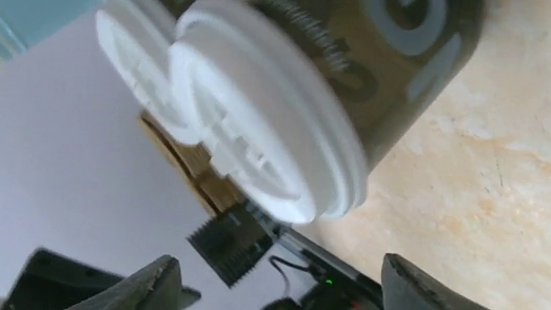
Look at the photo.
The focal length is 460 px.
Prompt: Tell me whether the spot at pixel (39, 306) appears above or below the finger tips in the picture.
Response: below

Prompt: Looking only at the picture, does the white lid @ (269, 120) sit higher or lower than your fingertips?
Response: higher

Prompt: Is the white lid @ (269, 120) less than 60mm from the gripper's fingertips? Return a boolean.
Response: true

